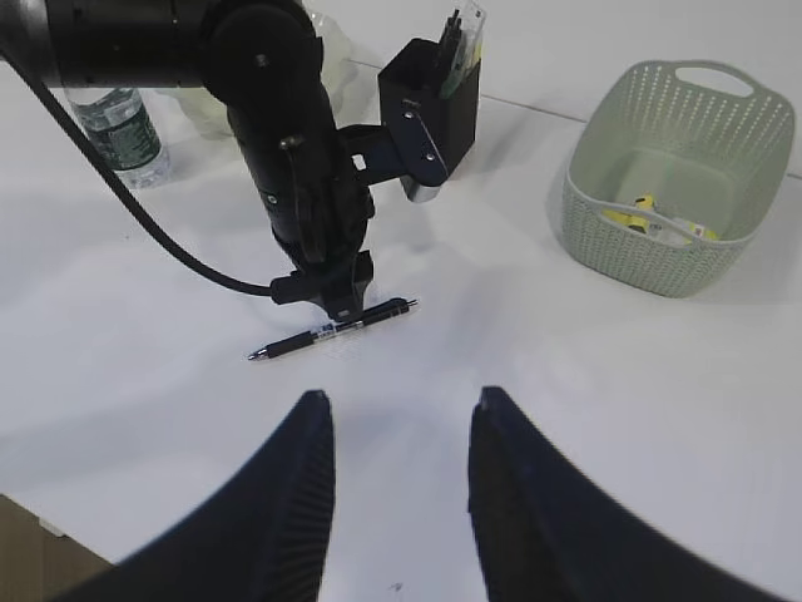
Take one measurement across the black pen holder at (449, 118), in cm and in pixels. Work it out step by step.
Physical size ≈ 10.8 cm
Edge pixels: (391, 62), (475, 126)
Apparent size = √((475 - 391)² + (126 - 62)²) = 106 px
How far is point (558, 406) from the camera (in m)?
0.47
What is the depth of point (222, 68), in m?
0.30
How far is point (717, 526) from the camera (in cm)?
41.1
